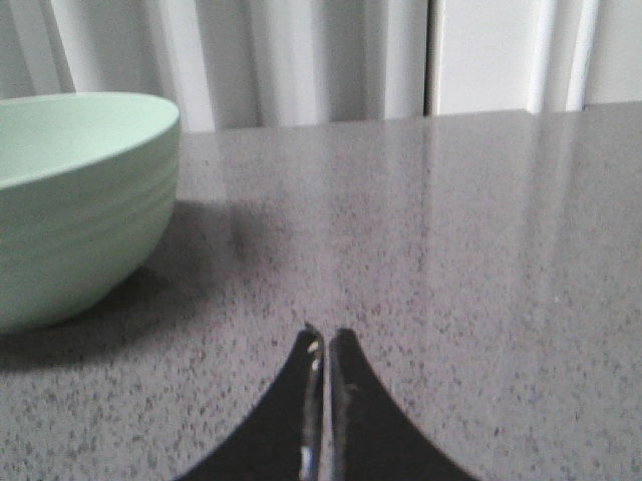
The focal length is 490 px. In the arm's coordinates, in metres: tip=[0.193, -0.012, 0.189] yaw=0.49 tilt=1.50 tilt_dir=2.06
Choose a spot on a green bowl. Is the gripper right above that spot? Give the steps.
Green bowl: pixel (83, 241)
Going straight down, the gripper lands: below the picture
Error right in the picture ~ -0.108 m
Error up in the picture ~ 0.108 m
Picture right, in the arm's axes = (cos(yaw), sin(yaw)) = (cos(0.49), sin(0.49)) = (0.882, 0.471)
Picture up, in the arm's axes = (-sin(yaw), cos(yaw)) = (-0.471, 0.882)
Move = error right * picture right + error up * picture up = -0.108 * (0.882, 0.471) + 0.108 * (-0.471, 0.882) = (-0.146, 0.044) m
Target = tip + move = (0.193, -0.012) + (-0.146, 0.044) = (0.047, 0.032) m
Length of the move = sqrt((-0.146)**2 + 0.044**2) = 0.152 m
Lined up (within 0.02 m)? 0.152 >= 0.02, so no
